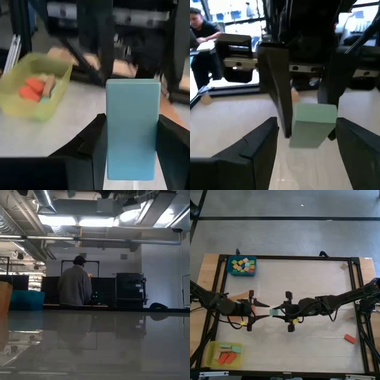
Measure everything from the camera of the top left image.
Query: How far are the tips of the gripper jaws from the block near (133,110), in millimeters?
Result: The block near (133,110) is 16 millimeters away.
